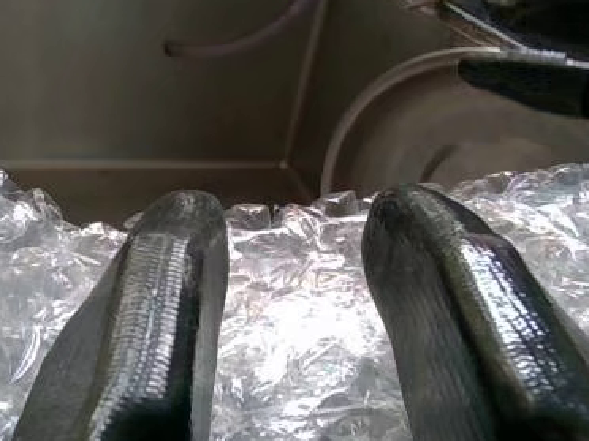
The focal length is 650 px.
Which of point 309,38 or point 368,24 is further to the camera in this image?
point 309,38

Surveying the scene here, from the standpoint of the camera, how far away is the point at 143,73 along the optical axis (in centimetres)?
55.1

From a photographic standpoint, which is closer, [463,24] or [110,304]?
[110,304]

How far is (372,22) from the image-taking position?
1.666 ft

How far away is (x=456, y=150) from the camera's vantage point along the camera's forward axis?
440 millimetres

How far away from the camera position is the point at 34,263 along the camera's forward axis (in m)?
0.104

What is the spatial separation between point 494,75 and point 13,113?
408 millimetres

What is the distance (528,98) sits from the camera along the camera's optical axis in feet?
0.928

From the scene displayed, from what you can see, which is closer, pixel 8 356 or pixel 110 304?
pixel 110 304

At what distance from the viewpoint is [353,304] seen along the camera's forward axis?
0.388 feet

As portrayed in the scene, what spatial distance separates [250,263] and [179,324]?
0.197ft

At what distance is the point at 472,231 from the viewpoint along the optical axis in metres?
0.077

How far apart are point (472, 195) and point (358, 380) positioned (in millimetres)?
58

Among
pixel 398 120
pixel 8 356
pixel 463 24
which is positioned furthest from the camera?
pixel 398 120

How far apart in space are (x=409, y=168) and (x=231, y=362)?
1.291 ft

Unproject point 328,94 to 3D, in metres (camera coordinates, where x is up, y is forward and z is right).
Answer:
(0.117, 0.578, 0.031)

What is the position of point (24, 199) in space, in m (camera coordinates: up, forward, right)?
(0.004, 0.110, -0.048)

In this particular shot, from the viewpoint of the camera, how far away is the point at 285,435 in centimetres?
10.4

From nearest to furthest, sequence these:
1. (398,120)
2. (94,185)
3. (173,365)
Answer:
1. (173,365)
2. (398,120)
3. (94,185)

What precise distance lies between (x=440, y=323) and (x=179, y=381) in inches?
1.18

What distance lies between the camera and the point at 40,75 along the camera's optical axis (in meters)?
0.516

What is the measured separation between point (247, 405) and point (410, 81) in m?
0.403

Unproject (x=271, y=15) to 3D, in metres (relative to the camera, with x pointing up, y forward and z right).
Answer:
(0.190, 0.568, -0.021)
